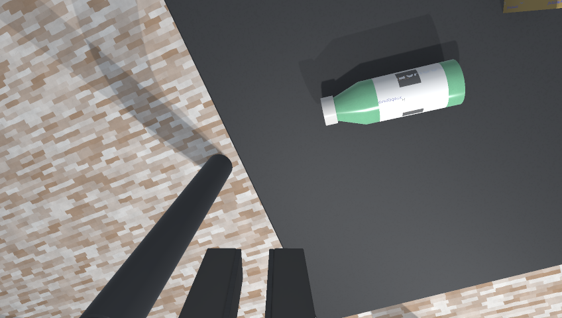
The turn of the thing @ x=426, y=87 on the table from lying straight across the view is 14°.
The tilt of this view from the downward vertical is 21°.
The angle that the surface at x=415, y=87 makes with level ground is 23°.
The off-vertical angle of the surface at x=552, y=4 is 0°.
